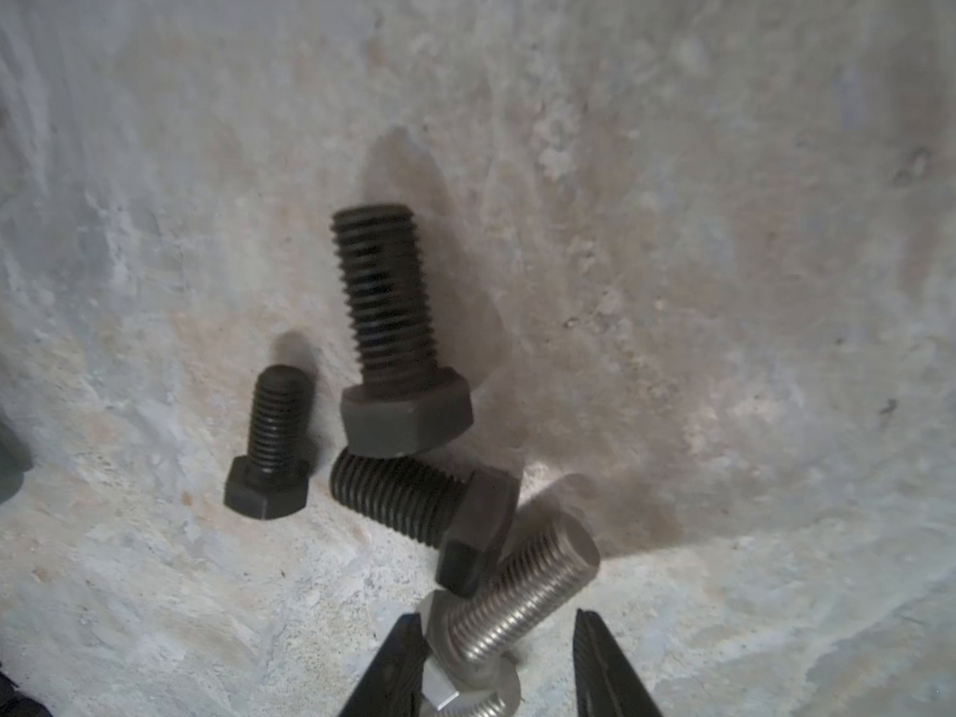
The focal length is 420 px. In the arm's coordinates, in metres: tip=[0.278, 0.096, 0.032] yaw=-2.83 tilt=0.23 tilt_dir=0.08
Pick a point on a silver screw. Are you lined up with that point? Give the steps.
Silver screw: pixel (550, 566)
Where the gripper would land: (497, 619)
Error right in the picture ≈ 0.011 m
Error up in the picture ≈ 0.015 m
Picture right, in the arm's axes = (cos(yaw), sin(yaw)) = (cos(-2.83), sin(-2.83)) = (-0.952, -0.307)
Picture up, in the arm's axes = (-sin(yaw), cos(yaw)) = (0.307, -0.952)
Move = error right × picture right + error up × picture up = 0.011 × (-0.952, -0.307) + 0.015 × (0.307, -0.952) = (-0.006, -0.018) m
New position = tip + move = (0.278, 0.096) + (-0.006, -0.018) = (0.272, 0.078) m
Distance to move = √((-0.006)² + (-0.018)²) = 0.019 m
Lined up (within 0.02 m)? 0.019 < 0.02, so yes
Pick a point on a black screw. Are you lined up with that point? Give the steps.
Black screw: pixel (266, 480)
Where the gripper would land: (497, 619)
Error right in the picture ≈ -0.056 m
Error up in the picture ≈ 0.028 m
Picture right, in the arm's axes = (cos(yaw), sin(yaw)) = (cos(-2.83), sin(-2.83)) = (-0.952, -0.307)
Picture up, in the arm's axes = (-sin(yaw), cos(yaw)) = (0.307, -0.952)
Move = error right × picture right + error up × picture up = -0.056 × (-0.952, -0.307) + 0.028 × (0.307, -0.952) = (0.062, -0.009) m
New position = tip + move = (0.278, 0.096) + (0.062, -0.009) = (0.340, 0.087) m
Distance to move = √(0.062² + (-0.009)²) = 0.063 m
Lined up (within 0.02 m)? 0.063 ≥ 0.02, so no
